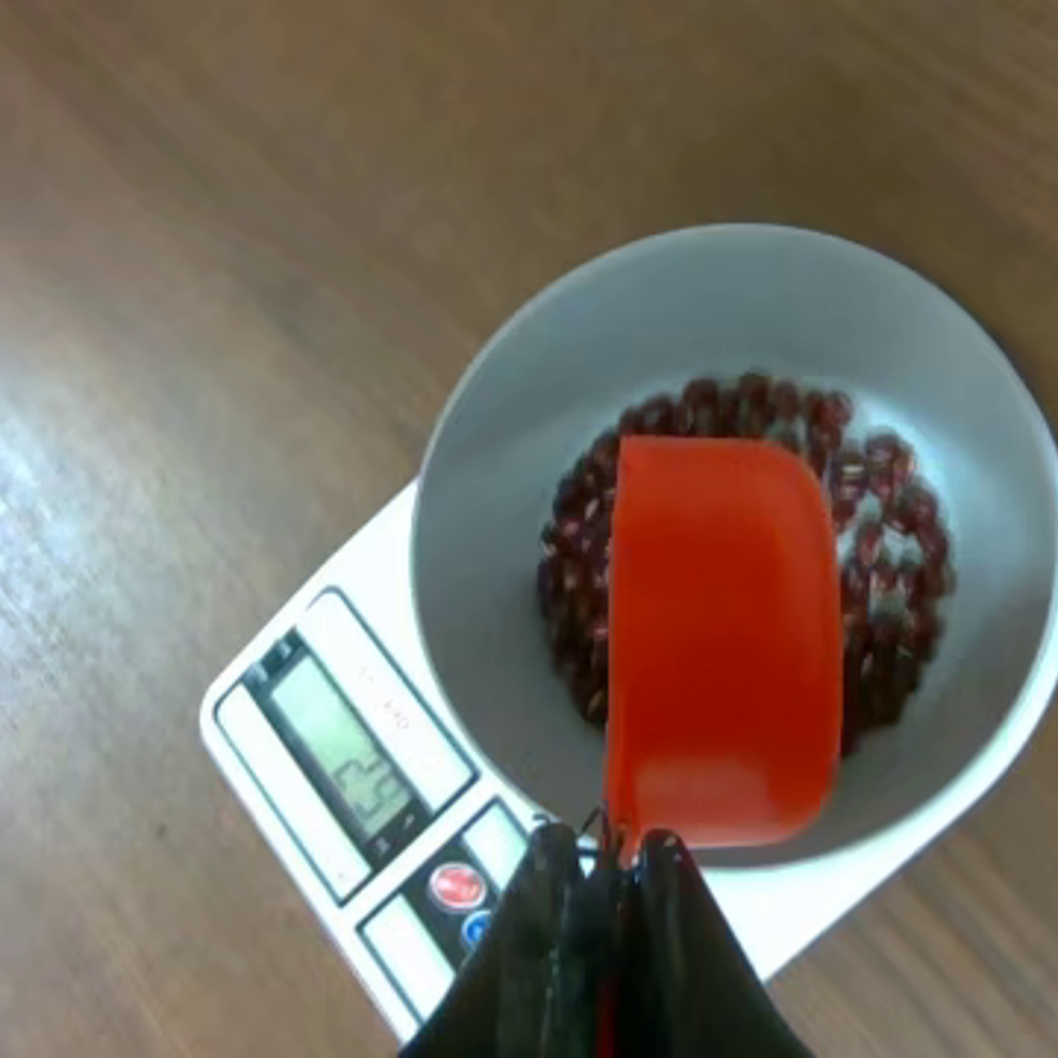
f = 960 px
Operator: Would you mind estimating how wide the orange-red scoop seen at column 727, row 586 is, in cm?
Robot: 2.6 centimetres
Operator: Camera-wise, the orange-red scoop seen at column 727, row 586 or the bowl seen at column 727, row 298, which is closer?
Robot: the orange-red scoop
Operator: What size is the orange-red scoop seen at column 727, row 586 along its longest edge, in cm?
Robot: 4.9 centimetres
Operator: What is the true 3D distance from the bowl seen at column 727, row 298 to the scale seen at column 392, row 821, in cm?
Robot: 15.7 centimetres
